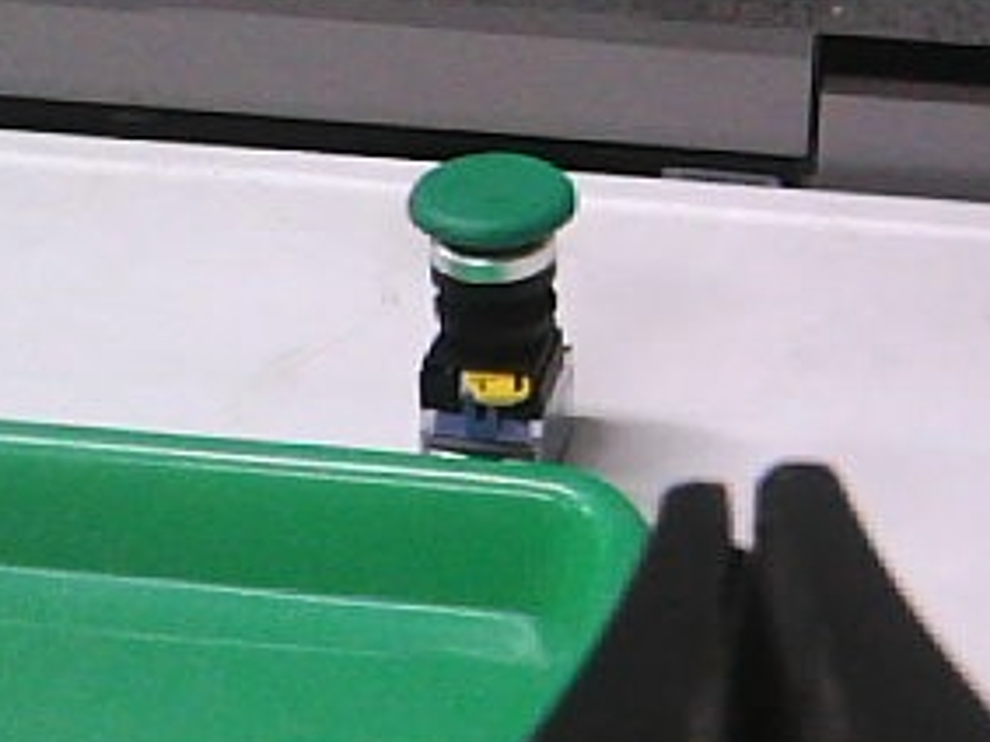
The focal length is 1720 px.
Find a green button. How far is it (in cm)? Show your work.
Position in the image: (491, 201)
Opposite edges: (411, 201), (575, 201)
Span in the image = 575 - 411 = 164 px
Actual span ≈ 3.7 cm
Distance from the camera = focal length × actual span / span in the image = 1720 × 3.7 / 164 = 38.8 cm
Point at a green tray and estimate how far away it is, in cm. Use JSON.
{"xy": [19, 715], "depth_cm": 34.6}
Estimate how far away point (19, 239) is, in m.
0.518
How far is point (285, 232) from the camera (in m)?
0.527
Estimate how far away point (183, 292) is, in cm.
49.5
